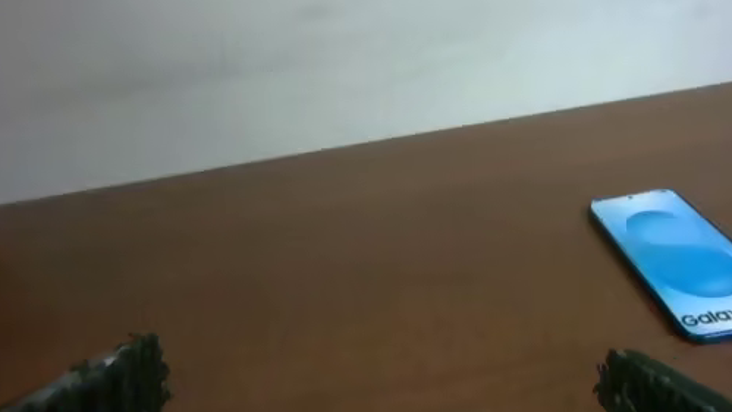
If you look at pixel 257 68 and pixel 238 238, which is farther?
pixel 257 68

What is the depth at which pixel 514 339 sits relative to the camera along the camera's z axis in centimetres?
30.9

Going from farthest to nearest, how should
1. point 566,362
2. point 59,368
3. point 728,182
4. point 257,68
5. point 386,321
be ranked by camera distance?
point 257,68 > point 728,182 > point 59,368 > point 386,321 > point 566,362

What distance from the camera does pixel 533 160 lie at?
0.51 metres

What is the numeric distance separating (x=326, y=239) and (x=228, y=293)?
0.10 metres

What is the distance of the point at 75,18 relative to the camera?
0.56 meters

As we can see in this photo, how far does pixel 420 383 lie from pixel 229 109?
448 millimetres

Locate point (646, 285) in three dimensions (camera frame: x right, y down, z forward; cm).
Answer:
(19.7, 5.6, 32.3)

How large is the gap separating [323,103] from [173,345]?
35.0cm

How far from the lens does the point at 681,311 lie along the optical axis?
0.29 metres

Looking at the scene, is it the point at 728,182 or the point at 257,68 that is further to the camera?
the point at 257,68

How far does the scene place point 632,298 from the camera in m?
0.32

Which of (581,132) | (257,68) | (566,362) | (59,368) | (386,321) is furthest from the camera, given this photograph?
(257,68)

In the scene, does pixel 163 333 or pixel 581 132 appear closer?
pixel 163 333

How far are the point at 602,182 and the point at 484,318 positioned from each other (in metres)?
0.21

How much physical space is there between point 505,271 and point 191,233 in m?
0.33

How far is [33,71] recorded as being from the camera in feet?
1.96

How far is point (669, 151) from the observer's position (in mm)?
471

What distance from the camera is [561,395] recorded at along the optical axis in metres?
0.27

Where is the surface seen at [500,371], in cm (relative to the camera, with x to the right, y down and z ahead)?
(8.3, 10.2, 28.9)

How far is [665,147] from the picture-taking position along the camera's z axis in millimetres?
481

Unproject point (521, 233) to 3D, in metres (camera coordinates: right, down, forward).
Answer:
(0.135, 0.024, 0.406)

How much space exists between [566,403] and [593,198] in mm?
224
